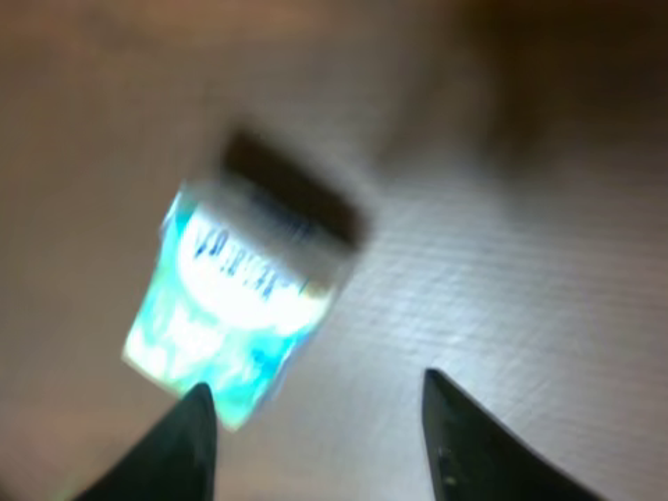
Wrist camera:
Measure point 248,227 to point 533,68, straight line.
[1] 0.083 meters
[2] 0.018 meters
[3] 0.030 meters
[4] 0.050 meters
[1] 0.083 meters
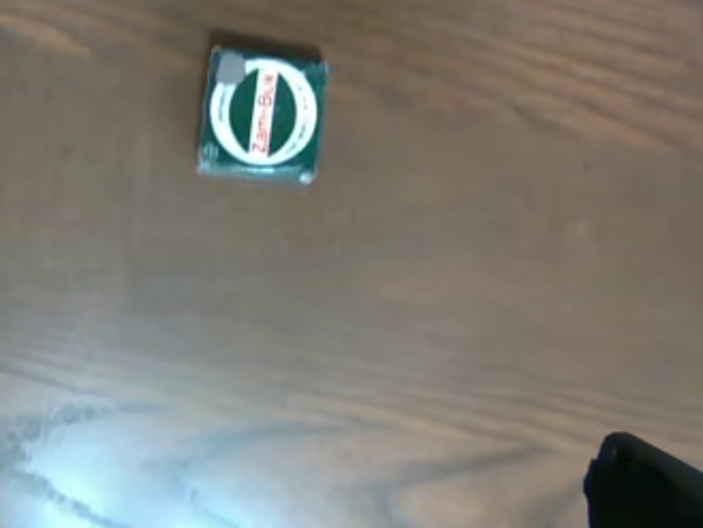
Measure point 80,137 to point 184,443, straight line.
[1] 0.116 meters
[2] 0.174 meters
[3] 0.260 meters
[2] 0.174 meters
